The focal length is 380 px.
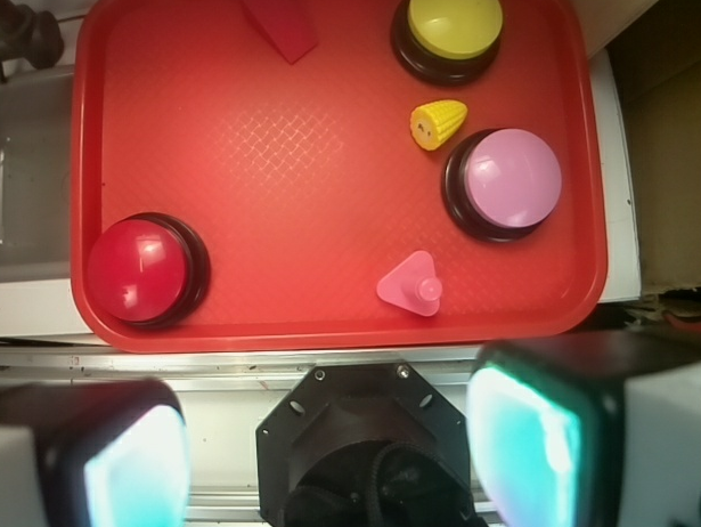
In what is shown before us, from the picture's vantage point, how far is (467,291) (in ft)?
1.023

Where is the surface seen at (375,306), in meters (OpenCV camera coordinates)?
(0.020, 0.035, 0.308)

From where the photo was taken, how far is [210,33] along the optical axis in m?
0.311

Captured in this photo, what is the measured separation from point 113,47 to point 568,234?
42.6 cm

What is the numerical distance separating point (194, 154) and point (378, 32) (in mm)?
190

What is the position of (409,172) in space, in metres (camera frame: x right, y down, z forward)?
(0.049, -0.075, 0.315)

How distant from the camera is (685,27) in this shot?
26.3 centimetres

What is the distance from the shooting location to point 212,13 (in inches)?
12.27

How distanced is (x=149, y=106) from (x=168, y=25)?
76 millimetres

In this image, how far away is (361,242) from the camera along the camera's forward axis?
12.19 inches

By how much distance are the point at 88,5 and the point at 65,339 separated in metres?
0.300

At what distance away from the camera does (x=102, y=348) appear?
29.6 centimetres

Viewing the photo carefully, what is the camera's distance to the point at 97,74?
0.976 feet

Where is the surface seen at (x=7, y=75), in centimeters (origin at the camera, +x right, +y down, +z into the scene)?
(-32.5, -17.9, 30.7)

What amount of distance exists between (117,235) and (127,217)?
0.022m

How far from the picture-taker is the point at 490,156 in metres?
0.285

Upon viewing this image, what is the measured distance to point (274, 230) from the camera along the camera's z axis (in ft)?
1.004

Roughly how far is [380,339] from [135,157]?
0.827ft
